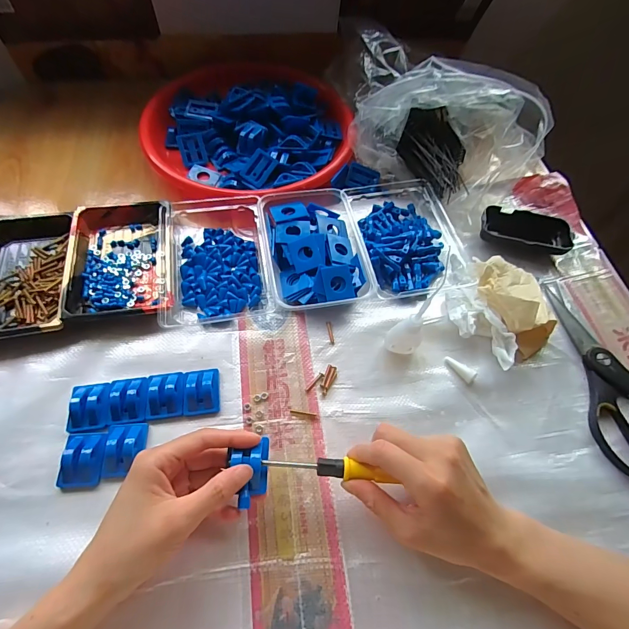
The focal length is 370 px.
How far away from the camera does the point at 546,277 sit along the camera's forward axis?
0.462 meters

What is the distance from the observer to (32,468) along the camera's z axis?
328 mm

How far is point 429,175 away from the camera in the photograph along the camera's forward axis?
493mm

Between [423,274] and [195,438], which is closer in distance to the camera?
[195,438]

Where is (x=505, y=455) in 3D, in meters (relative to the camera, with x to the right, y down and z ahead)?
(0.182, 0.134, 0.350)

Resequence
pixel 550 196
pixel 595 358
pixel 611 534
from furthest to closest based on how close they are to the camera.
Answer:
pixel 550 196, pixel 595 358, pixel 611 534

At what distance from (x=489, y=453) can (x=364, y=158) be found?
41.1cm

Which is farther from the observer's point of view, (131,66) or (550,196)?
(131,66)

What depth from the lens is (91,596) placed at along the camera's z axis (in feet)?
0.760

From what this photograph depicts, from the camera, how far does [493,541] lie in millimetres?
271

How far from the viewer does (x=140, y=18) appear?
1.883 ft

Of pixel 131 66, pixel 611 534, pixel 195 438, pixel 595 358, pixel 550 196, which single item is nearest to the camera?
pixel 195 438

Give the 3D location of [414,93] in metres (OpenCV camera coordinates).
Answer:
(0.130, -0.286, 0.475)

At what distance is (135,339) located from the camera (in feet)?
1.284

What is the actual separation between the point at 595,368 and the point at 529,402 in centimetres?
8.4

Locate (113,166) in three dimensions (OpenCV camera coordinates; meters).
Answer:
(-0.287, -0.212, 0.527)

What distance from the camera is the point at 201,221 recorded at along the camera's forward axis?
18.84 inches

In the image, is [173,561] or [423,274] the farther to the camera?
[423,274]

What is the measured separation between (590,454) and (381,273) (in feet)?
0.895

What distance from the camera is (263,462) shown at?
297mm

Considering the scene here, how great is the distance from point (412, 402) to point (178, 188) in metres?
0.406

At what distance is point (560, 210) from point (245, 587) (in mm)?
588

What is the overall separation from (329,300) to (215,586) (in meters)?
0.270
